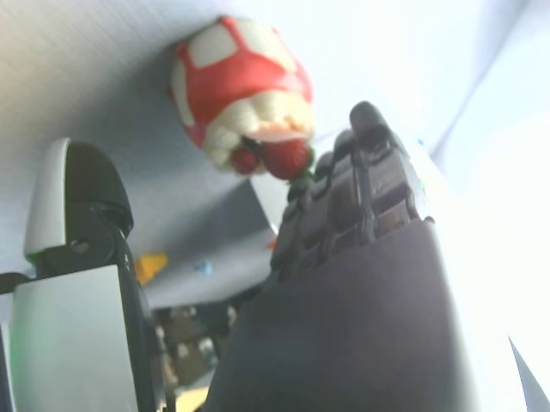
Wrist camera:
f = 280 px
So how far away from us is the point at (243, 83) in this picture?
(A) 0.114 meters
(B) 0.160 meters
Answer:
A
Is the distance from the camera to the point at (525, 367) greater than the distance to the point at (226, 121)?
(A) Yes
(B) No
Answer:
A
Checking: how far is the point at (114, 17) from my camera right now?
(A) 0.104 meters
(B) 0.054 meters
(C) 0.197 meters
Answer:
A
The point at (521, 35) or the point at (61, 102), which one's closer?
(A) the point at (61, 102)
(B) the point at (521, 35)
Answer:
A
